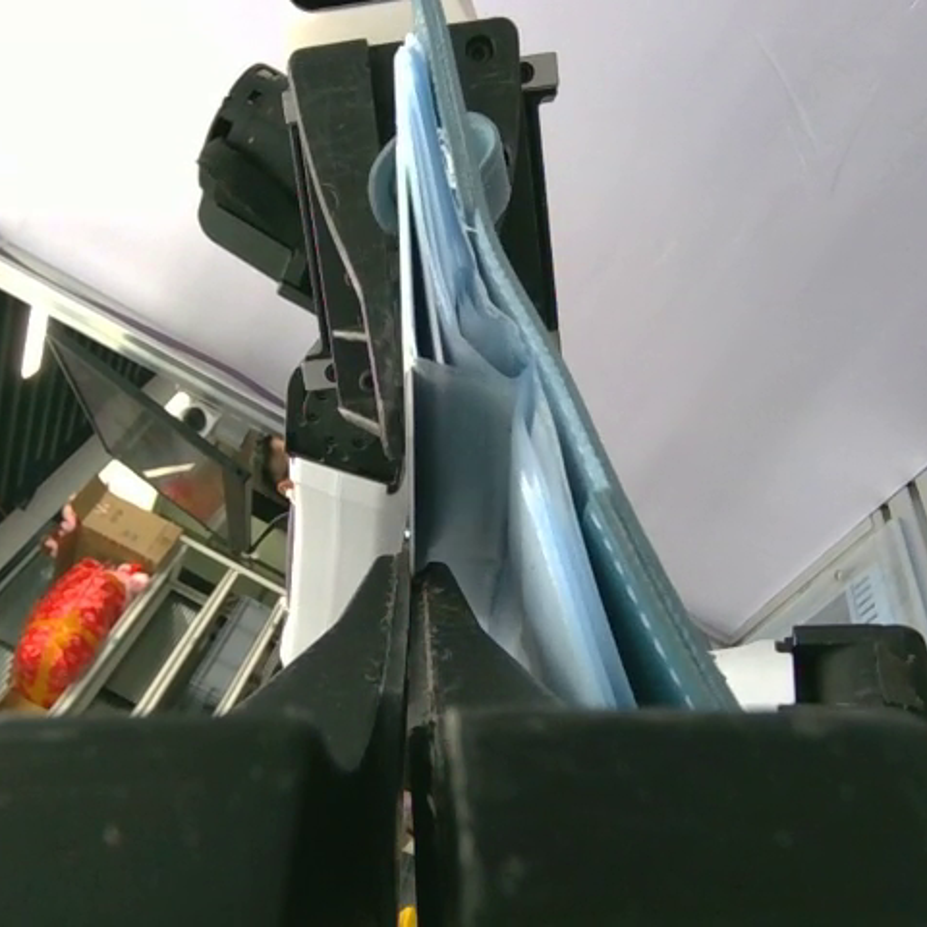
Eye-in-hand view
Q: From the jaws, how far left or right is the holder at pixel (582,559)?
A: Right 2.5 centimeters.
